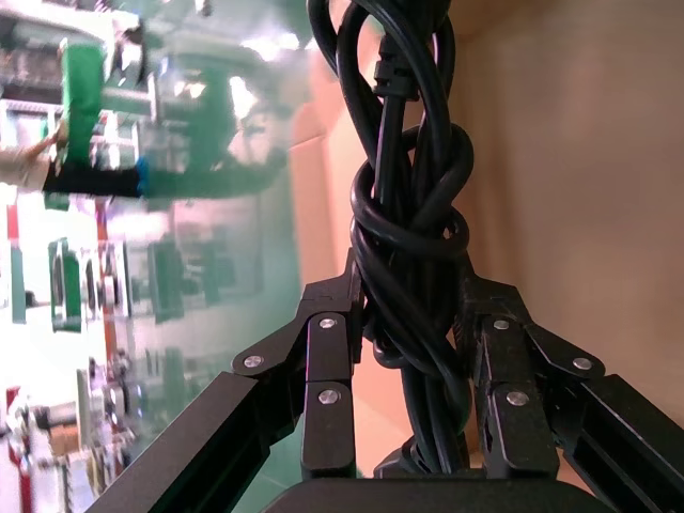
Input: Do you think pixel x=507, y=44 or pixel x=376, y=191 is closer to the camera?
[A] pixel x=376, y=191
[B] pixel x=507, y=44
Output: A
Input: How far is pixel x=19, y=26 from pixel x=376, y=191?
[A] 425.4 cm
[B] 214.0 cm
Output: A
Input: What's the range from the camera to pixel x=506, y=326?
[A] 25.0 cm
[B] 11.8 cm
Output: B
